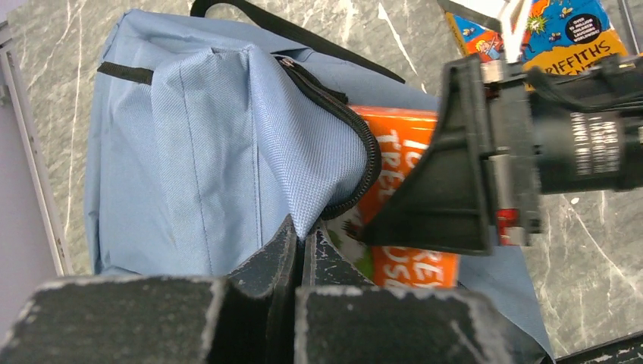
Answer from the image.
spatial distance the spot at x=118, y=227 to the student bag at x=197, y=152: 188 mm
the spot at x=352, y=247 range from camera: 208 mm
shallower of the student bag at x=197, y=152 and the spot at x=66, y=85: The student bag at x=197, y=152
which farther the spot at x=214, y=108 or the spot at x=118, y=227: The spot at x=118, y=227
